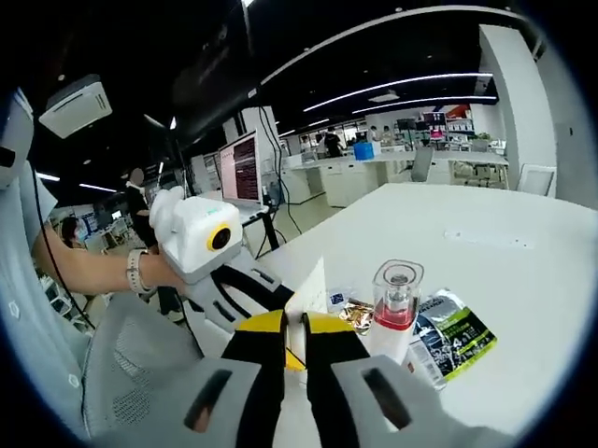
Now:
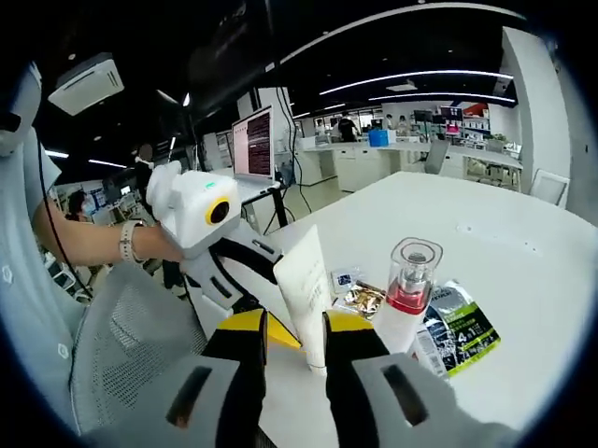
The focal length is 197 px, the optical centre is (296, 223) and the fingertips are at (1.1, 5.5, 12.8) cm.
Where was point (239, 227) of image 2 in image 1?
[240, 254]
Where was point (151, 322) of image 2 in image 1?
[153, 350]
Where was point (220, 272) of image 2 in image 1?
[223, 296]
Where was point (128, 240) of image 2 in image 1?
[135, 268]
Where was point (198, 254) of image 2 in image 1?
[200, 279]
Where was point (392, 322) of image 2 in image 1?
[381, 339]
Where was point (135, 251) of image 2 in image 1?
[142, 279]
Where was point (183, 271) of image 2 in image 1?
[185, 296]
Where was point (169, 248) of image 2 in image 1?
[172, 274]
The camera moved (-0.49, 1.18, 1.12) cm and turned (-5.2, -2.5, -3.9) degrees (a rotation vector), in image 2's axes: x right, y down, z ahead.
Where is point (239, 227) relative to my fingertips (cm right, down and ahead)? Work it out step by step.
Match in image 1: (240, 254)
Lens distortion: small
Without the rotation = (240, 254) rotated by (5.2, 2.5, 3.9) degrees = (248, 232)
Parallax in x = 248 − 239 = 9 px, too small to triangulate
Estimated depth ≈ 21.1 cm
Right of the camera ≈ -6.3 cm
Down from the camera ≈ 0.4 cm
Offset = (right, down, depth) − fingertips = (-6.3, 0.4, 21.1) − (1.1, 5.5, 12.8) = (-7.4, -5.1, 8.3) cm
Between the fingers? no
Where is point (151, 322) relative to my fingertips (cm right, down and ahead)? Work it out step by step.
Match in image 1: (153, 350)
Lens distortion: too large to triangulate
Estimated depth ≈ 21.1 cm
Right of the camera ≈ -22.2 cm
Down from the camera ≈ 15.1 cm
Offset = (right, down, depth) − fingertips = (-22.2, 15.1, 21.1) − (1.1, 5.5, 12.8) = (-23.3, 9.6, 8.3) cm
Between the fingers? no
